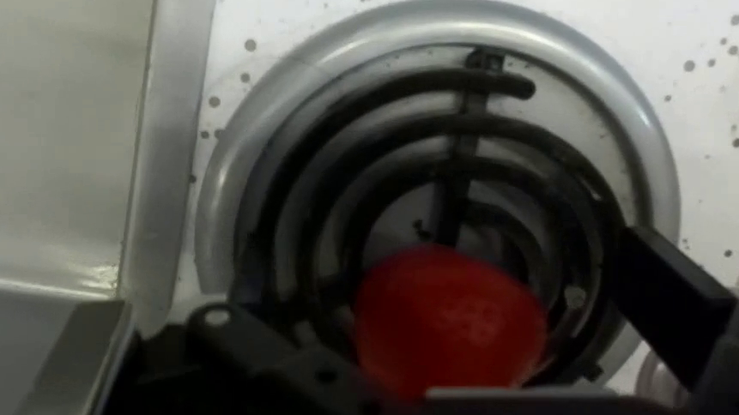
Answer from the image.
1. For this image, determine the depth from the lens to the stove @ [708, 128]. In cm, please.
18.4 cm
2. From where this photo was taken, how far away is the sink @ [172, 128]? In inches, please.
6.4 in
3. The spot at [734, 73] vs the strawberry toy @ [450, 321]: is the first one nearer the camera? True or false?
false
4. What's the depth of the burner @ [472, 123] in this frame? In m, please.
0.161 m
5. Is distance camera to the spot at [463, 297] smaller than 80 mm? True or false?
false
